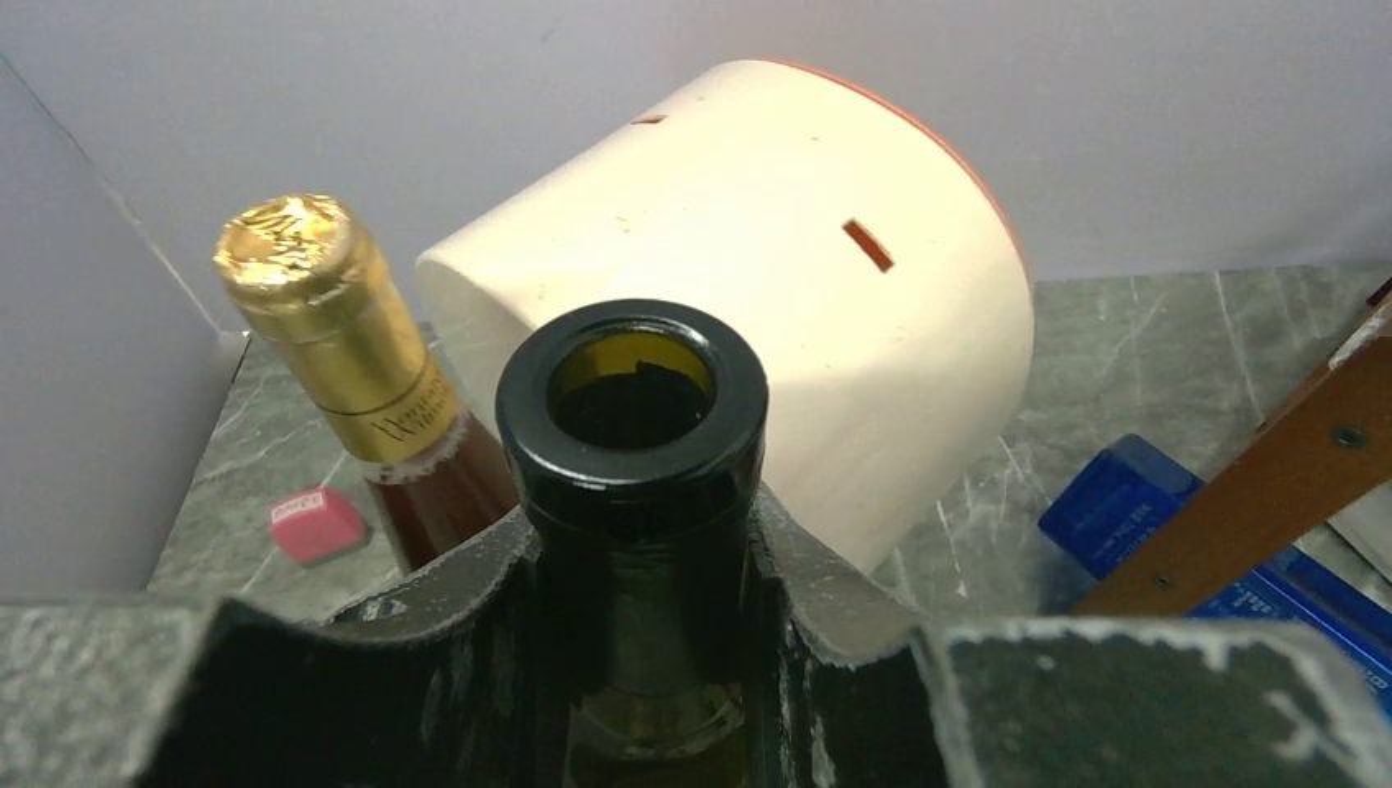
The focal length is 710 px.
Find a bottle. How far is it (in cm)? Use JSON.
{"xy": [297, 258], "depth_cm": 13.5}
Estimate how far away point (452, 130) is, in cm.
45.3
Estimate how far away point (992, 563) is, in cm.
42.7
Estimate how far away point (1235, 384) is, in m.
0.498
